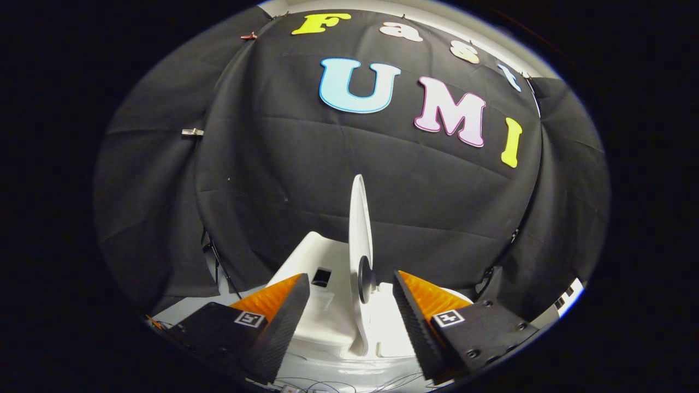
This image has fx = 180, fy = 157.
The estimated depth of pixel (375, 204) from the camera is 71.6 centimetres.
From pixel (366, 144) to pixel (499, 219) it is 86.3 centimetres.
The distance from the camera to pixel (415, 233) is 76.6 centimetres.
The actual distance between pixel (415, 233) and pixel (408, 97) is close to 68.0 centimetres.
